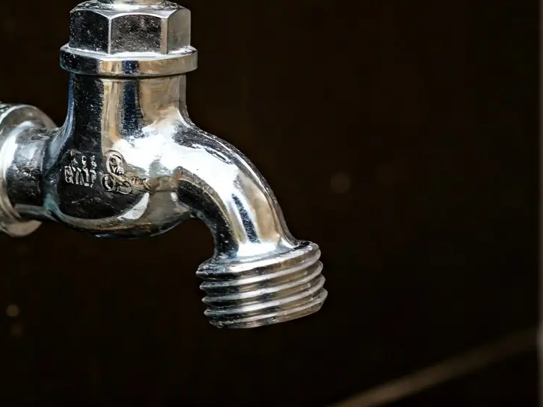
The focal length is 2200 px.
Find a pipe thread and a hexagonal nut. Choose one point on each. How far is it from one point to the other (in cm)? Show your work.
Pipe thread: pixel (263, 287), depth: about 44.8 cm
Hexagonal nut: pixel (130, 29), depth: about 46.0 cm
Offset in the image plane: about 6.0 cm
Depth offset = 46.0 - 44.8 = 1.2 cm
Total distance = sqrt(offset in the image plane^2 + depth offset^2) = sqrt(6.0^2 + 1.2^2) = 6.1 cm
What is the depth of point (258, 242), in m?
0.452
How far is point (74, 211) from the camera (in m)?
0.475
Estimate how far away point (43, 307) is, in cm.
61.0
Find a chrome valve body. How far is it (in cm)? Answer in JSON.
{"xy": [133, 112], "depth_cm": 46.4}
